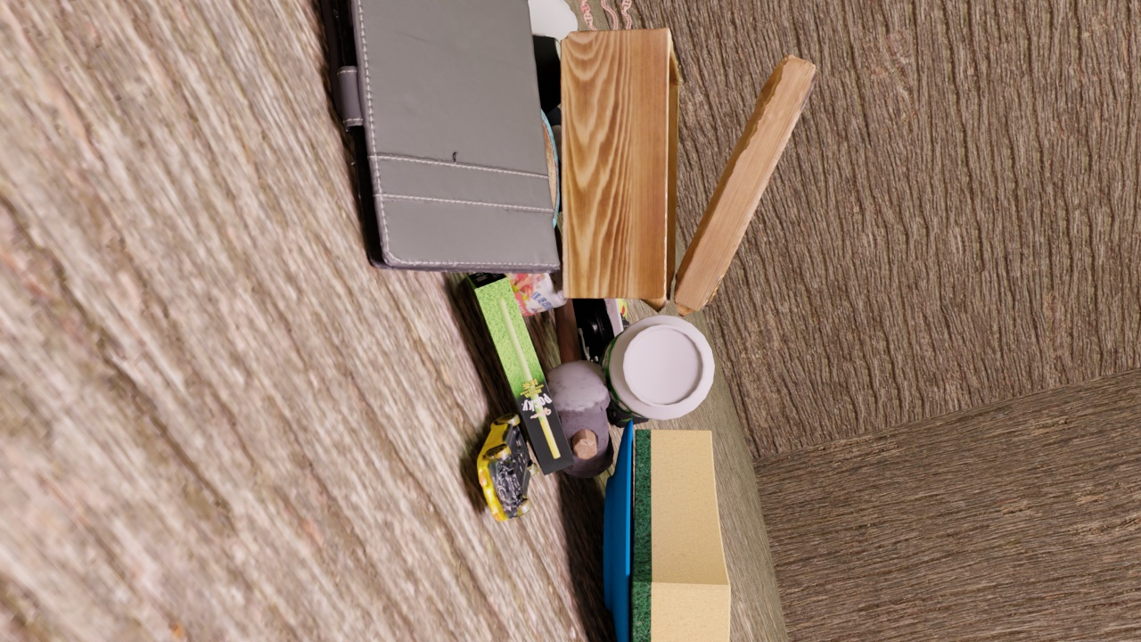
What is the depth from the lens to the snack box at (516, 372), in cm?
62.3
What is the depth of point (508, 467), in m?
0.554
